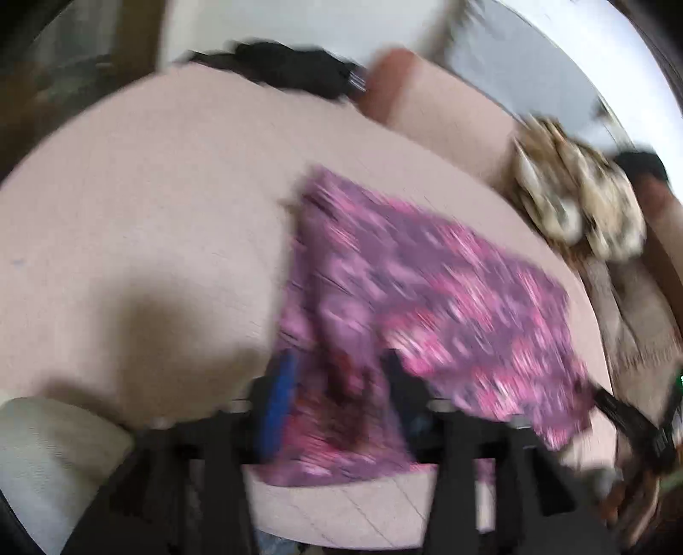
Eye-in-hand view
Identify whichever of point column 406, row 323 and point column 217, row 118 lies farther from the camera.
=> point column 217, row 118
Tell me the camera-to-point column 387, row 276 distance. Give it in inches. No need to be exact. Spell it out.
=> eight inches
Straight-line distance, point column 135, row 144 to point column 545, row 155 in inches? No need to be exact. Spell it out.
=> thirty-four inches
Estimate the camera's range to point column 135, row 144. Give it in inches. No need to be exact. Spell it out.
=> nine inches
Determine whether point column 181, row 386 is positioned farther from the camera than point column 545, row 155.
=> no
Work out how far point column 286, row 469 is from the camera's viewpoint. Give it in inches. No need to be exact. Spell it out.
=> five inches
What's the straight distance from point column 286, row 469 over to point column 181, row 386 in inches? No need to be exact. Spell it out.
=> three inches
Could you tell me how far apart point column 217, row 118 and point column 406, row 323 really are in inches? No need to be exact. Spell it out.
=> fifteen inches
